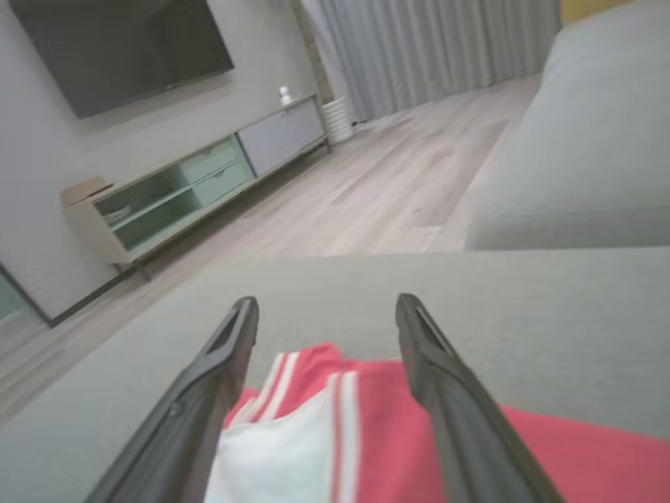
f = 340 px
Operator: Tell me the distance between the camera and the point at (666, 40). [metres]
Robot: ~0.79 m
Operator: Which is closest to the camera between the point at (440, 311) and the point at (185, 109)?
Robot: the point at (440, 311)
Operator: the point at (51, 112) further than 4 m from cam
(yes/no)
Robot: no
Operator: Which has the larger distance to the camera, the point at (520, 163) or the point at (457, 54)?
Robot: the point at (457, 54)
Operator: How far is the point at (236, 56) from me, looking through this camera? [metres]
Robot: ~2.68 m
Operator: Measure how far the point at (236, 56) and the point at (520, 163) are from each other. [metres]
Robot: ~2.74 m
